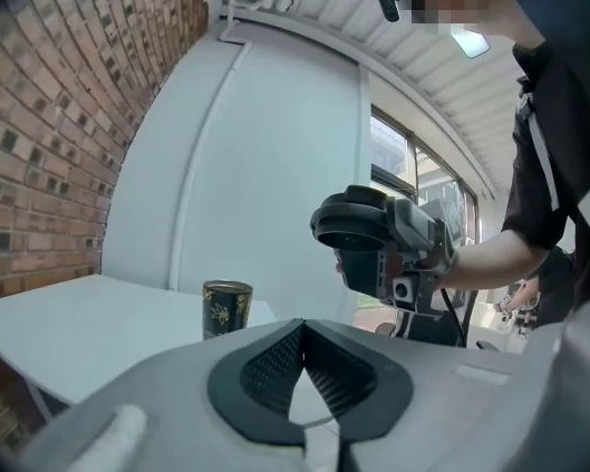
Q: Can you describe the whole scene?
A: A dark cup with a gold leaf-like pattern stands on a white table in a room with a brick wall on the left and a pale wall behind. On the right, a person in dark clothing holds a black and grey device near some windows. The black jaws of a gripper are visible at the bottom of the view.
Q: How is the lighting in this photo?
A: Bright, with daylight from windows
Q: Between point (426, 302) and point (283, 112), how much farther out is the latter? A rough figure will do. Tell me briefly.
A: Relative to point (426, 302), point (283, 112) is further back by 68cm.
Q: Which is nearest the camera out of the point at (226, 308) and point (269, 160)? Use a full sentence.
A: Comparing the point at (226, 308) with point (269, 160), the nearer to the camera is the point at (226, 308).
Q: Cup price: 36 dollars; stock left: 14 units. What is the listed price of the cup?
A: The cup is listed at 36 dollars.
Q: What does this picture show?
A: A wide-angle view from a gripper shows a dark patterned cup on a white table, with a person holding a black and grey device beside it.
